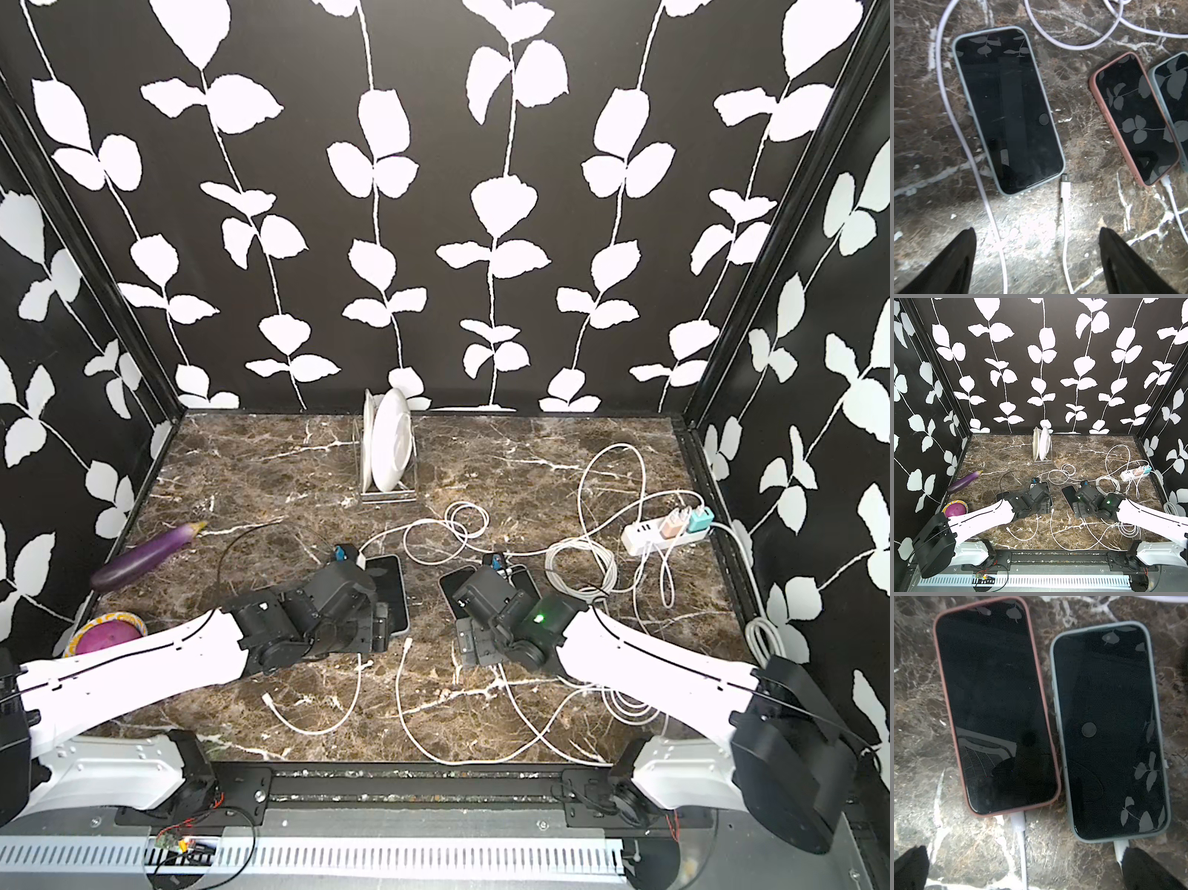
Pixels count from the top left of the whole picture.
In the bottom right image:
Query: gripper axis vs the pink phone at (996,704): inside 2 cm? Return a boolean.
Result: false
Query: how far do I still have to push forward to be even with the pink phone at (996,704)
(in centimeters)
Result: 8.5 cm
